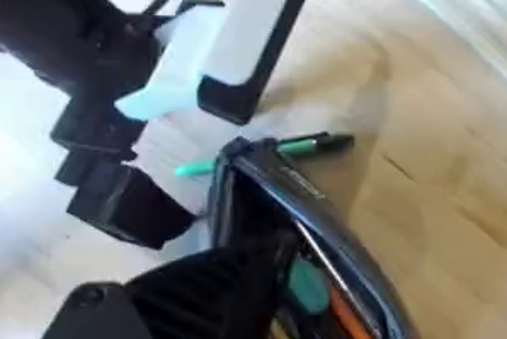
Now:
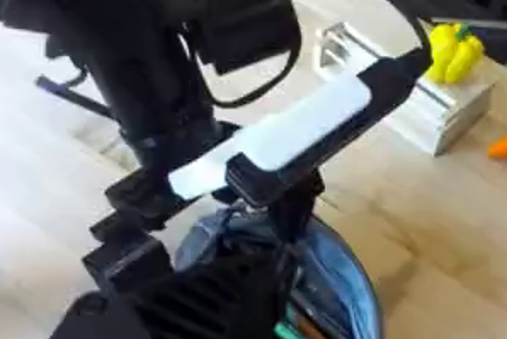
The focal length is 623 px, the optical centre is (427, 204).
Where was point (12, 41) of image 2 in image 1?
out of view
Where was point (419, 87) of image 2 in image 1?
out of view
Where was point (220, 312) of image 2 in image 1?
on the gripper
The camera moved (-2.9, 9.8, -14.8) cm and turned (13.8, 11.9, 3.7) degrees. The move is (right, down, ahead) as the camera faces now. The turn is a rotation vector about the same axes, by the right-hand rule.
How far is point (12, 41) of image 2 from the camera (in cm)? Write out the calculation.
Match in image 1: out of view, so can't triangulate
Depth: about 68.8 cm
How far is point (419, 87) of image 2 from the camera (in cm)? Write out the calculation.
Match in image 1: out of view, so can't triangulate
Depth: about 70.7 cm
